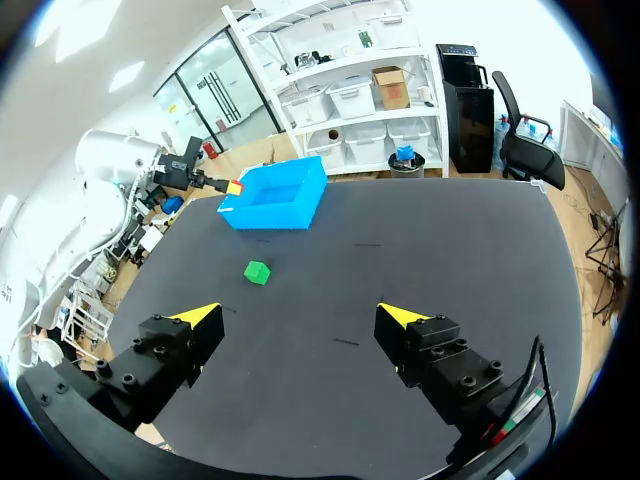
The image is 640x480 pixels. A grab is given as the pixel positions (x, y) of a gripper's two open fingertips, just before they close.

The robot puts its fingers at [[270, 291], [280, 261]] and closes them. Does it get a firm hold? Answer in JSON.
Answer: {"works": false, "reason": "misses"}

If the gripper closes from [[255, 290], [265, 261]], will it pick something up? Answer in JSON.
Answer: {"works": true}

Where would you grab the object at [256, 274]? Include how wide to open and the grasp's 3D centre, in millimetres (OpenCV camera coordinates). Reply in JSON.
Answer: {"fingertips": [[248, 292], [270, 259]], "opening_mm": 76, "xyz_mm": [-89, 76, 374]}

